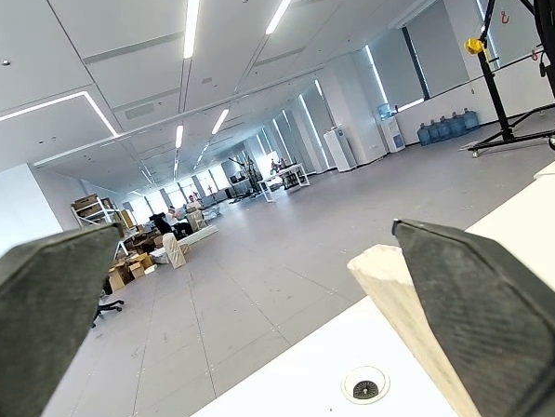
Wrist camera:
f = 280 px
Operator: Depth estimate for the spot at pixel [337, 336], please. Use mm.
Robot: about 483 millimetres
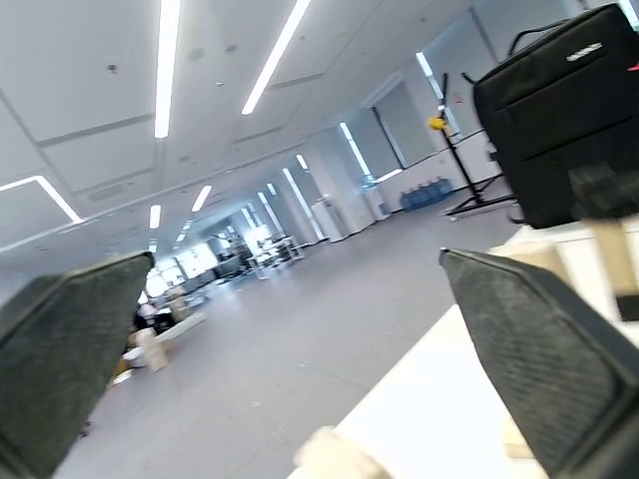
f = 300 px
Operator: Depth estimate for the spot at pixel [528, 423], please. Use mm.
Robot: about 63 millimetres
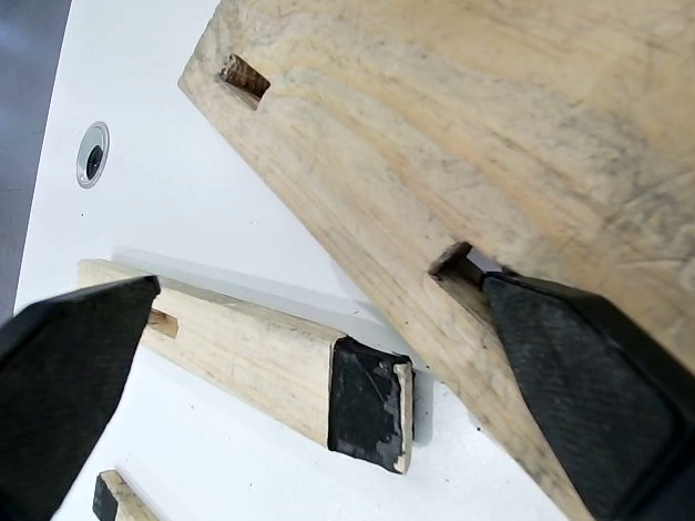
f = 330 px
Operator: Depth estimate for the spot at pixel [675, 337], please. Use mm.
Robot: about 65 millimetres
